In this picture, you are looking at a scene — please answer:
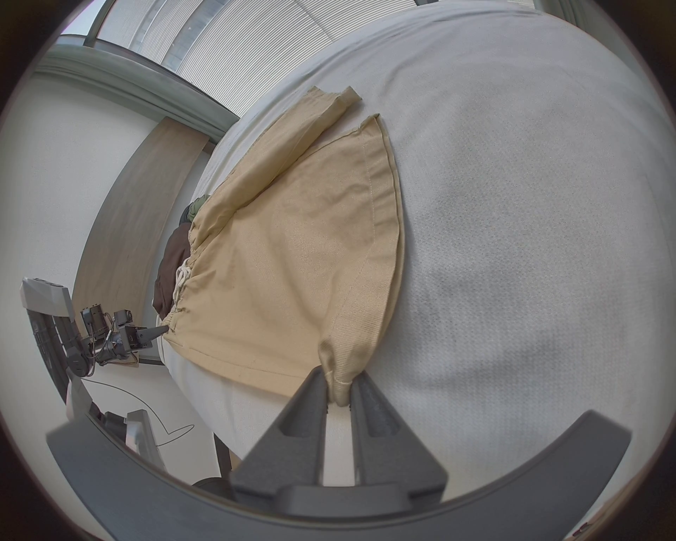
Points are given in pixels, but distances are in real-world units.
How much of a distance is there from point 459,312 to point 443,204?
6.5 centimetres

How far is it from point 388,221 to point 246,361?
0.175 m

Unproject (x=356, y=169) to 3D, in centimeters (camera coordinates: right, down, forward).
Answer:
(1.6, -8.5, 14.3)

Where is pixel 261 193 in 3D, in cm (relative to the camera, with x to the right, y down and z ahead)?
(-10.6, -10.8, 23.5)

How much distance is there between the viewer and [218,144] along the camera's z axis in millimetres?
953

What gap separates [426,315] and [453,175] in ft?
0.300

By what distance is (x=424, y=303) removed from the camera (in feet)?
0.313

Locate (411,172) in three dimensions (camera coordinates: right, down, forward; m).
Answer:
(0.054, -0.072, 0.119)

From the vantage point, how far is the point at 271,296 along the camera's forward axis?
160mm

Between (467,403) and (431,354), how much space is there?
33 mm

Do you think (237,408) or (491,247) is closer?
(491,247)

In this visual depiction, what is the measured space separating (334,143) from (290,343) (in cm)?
19.8

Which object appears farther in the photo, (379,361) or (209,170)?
(209,170)

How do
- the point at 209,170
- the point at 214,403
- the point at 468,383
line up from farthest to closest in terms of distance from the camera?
1. the point at 209,170
2. the point at 214,403
3. the point at 468,383

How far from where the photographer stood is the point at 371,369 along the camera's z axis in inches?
4.05

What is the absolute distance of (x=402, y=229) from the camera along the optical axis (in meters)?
0.110

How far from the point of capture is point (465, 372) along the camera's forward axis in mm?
73

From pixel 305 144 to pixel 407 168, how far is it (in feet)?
0.468

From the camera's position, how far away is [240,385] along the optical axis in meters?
0.170

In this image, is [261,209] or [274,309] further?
[261,209]

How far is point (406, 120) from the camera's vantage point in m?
0.132

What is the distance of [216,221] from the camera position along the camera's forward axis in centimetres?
26.5

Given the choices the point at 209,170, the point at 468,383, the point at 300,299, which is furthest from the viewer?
the point at 209,170
